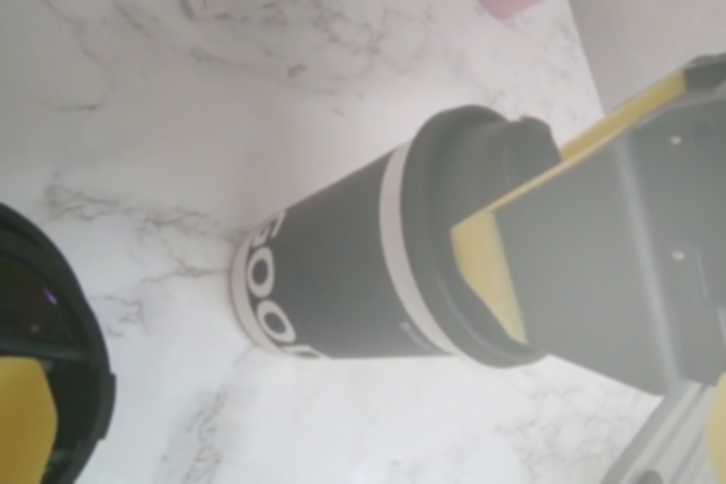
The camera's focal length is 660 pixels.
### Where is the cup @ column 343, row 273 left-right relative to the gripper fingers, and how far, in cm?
Left by 1.3 cm.

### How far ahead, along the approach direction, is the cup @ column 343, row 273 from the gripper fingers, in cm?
10.9 cm.

